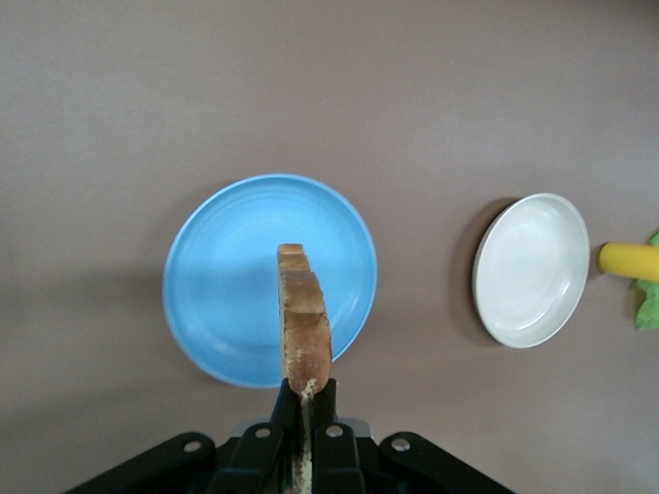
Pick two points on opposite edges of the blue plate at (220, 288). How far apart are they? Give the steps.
Real size ≈ 20.4 cm
Opposite edges: (168, 325), (367, 232)
Size in the image = √((367 − 168)² + (325 − 232)²) = 220 px
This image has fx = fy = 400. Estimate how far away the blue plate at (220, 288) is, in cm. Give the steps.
Depth = focal length × real size / size in the image = 400 × 20.4 / 220 = 37.1 cm
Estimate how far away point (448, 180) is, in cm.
45.7
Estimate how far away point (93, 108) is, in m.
0.308
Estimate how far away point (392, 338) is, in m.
0.460
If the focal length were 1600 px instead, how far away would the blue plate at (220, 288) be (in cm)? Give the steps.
Depth = focal length × real size / size in the image = 1600 × 20.4 / 220 = 148.4 cm
